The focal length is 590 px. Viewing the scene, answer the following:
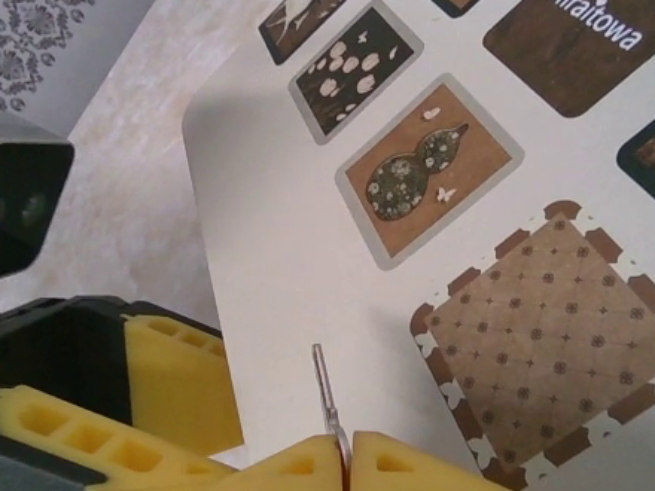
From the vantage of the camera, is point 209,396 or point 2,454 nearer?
point 2,454

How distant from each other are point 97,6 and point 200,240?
455 mm

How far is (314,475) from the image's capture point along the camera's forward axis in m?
0.077

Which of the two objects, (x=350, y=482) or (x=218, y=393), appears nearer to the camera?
(x=350, y=482)

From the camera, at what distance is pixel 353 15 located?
0.187m

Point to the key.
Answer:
[328, 405]

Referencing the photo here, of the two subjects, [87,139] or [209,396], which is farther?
[87,139]

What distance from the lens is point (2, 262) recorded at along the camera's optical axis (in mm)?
162

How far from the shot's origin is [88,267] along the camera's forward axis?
0.427 meters

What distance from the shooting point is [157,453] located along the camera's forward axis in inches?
5.30

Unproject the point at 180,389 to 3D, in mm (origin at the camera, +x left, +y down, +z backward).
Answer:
(49, 48, -196)

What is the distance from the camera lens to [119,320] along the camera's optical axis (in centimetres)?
19.6

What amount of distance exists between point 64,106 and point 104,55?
0.075 meters

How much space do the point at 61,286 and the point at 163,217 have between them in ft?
0.385

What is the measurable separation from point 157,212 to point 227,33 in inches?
6.37

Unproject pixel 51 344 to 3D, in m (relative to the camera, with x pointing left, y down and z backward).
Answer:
(0.089, 0.032, -0.189)

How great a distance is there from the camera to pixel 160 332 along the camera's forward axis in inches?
7.81

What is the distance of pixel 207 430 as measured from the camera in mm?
198
